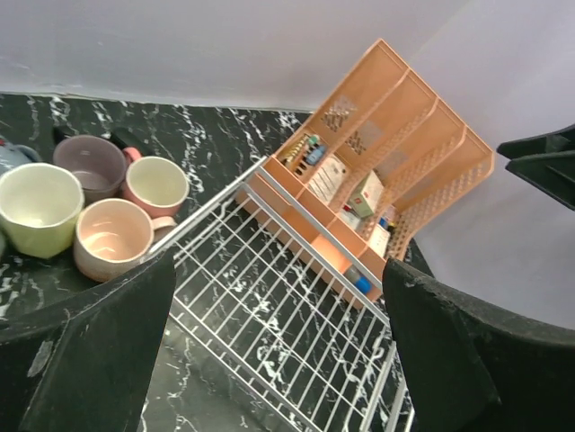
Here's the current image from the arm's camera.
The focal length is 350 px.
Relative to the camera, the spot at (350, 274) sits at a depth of 27.1 inches.
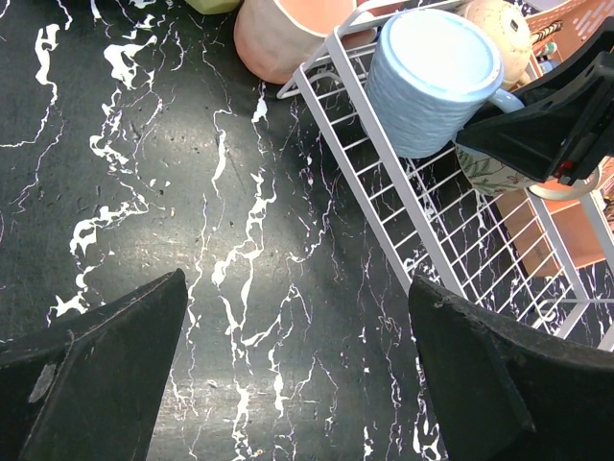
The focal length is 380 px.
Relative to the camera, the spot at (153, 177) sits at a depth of 12.1 inches.
